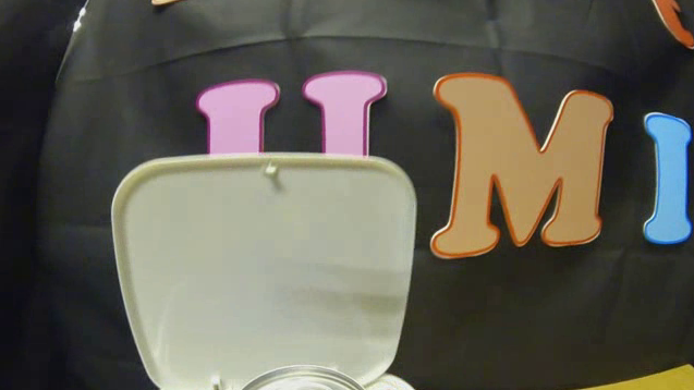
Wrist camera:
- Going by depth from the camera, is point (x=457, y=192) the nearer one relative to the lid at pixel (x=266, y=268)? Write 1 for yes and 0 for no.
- 0
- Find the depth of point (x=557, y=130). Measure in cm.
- approx. 45.4 cm
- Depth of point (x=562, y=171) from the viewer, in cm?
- approx. 46.3 cm
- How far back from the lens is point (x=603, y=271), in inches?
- approx. 18.8 in
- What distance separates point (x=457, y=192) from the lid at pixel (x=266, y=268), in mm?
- approx. 352 mm
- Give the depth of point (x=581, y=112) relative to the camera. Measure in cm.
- approx. 44.6 cm
